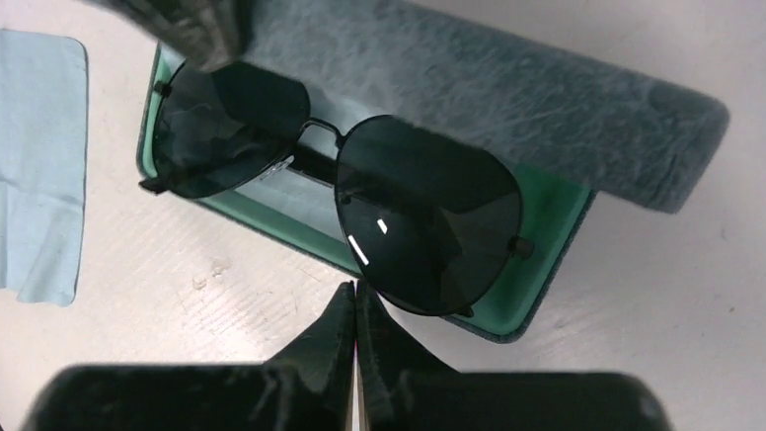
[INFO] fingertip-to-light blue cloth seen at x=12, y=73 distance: 200 millimeters.
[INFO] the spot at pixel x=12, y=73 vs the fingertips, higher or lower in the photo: Higher.
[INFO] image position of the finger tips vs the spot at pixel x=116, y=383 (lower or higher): Higher.
